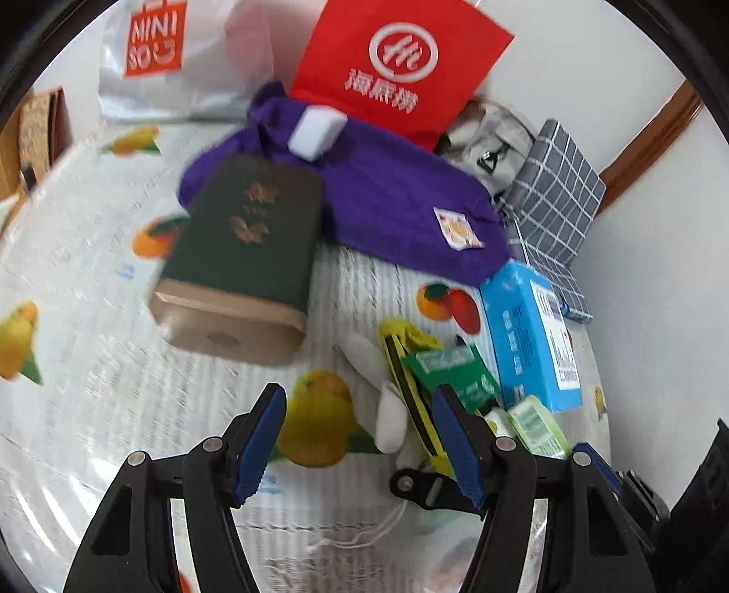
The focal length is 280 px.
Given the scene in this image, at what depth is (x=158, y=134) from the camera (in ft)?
0.671

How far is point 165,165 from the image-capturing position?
0.639 feet

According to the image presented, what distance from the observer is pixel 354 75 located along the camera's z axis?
25.4cm

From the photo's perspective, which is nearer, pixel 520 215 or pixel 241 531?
pixel 241 531

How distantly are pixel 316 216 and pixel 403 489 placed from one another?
0.174 metres

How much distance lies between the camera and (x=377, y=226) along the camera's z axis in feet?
0.717

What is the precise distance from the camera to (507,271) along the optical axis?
25.6 centimetres

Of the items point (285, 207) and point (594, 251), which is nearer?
point (285, 207)

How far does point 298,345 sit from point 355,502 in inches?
4.12

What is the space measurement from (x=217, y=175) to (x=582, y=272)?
79.2 cm

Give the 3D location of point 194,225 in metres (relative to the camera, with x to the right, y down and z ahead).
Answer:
(-0.084, -0.046, 0.118)

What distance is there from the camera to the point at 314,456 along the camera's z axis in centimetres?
15.2

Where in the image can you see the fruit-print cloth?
[91,328]

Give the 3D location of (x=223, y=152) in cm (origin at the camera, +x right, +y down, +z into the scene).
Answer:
(-11.2, -13.5, 18.1)

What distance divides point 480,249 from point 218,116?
0.363 m

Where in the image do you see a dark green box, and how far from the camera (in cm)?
(246, 246), 12.5 cm

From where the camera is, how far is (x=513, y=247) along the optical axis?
34.7cm

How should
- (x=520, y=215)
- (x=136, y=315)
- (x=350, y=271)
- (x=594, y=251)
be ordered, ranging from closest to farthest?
(x=136, y=315) → (x=350, y=271) → (x=520, y=215) → (x=594, y=251)

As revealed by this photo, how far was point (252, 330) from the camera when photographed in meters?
0.122
